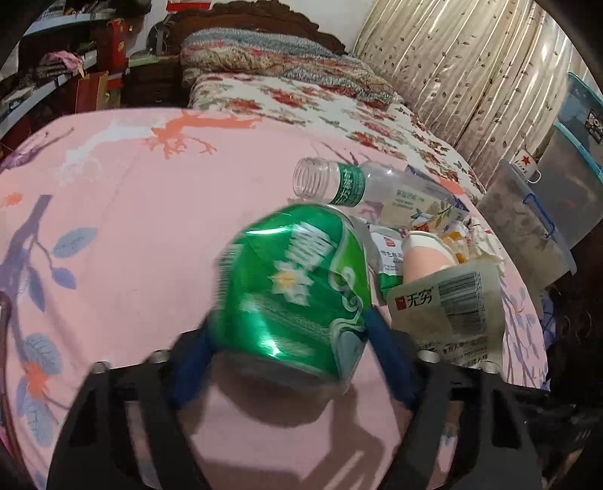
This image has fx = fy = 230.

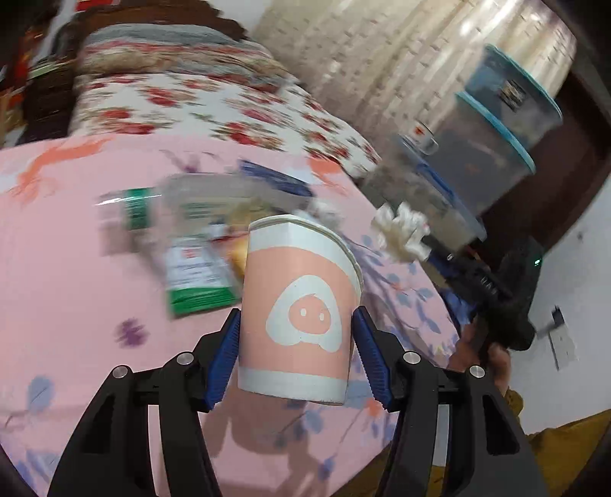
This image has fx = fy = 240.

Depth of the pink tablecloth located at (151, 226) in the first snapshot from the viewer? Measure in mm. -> 155 millimetres
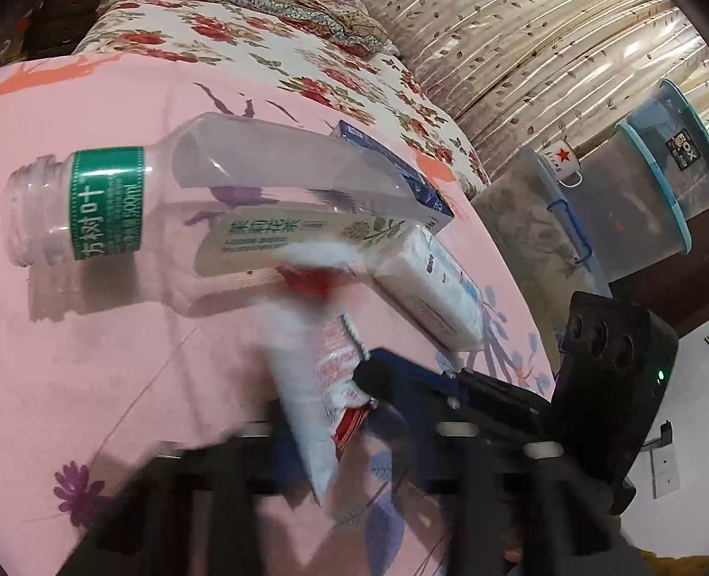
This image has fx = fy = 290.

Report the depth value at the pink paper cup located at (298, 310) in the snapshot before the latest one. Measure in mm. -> 100 millimetres
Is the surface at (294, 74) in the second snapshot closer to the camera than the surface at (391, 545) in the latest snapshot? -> Nope
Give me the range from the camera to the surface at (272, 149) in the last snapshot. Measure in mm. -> 100 millimetres
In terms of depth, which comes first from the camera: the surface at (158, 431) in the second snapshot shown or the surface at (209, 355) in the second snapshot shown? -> The surface at (209, 355) in the second snapshot shown
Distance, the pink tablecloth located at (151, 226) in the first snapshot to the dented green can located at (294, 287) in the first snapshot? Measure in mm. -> 135 millimetres
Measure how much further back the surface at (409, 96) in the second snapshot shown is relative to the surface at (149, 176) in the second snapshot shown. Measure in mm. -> 767 millimetres
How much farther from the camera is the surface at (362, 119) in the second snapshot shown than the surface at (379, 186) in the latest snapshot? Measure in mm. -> 1166 millimetres
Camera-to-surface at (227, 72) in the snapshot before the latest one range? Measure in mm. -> 1035 millimetres
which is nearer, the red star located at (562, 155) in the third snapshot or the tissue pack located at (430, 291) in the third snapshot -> The tissue pack
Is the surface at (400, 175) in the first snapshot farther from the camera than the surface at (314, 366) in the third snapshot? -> Yep
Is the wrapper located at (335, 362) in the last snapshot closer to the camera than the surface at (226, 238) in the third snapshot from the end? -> Yep
